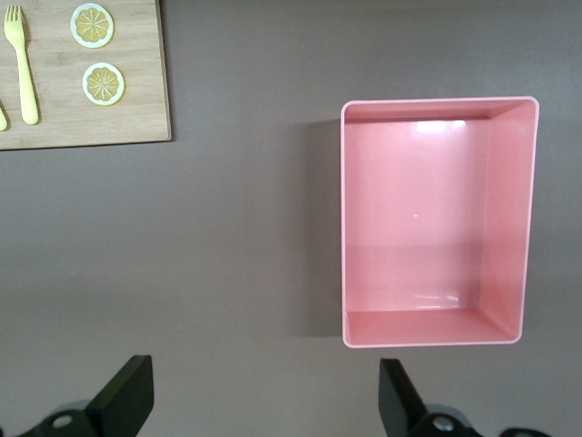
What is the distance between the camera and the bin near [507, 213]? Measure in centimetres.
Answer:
53.3 centimetres.
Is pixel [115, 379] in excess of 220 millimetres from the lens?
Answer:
No.
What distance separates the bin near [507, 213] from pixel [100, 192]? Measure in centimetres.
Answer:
60.1 centimetres.
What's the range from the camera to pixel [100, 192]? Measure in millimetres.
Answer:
594 millimetres.
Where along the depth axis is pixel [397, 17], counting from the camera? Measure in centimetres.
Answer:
55.0 centimetres.
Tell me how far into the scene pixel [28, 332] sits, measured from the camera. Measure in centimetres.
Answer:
62.9 centimetres.
